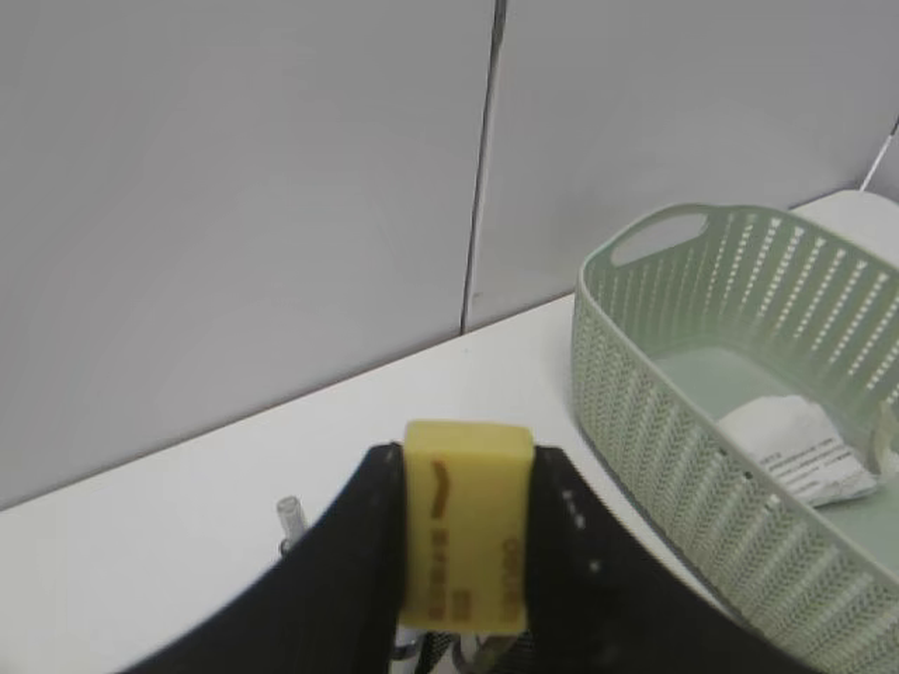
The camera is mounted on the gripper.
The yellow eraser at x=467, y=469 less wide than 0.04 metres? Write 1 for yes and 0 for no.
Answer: 1
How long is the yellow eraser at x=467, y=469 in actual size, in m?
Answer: 0.033 metres
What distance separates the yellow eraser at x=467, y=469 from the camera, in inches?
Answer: 4.2 inches
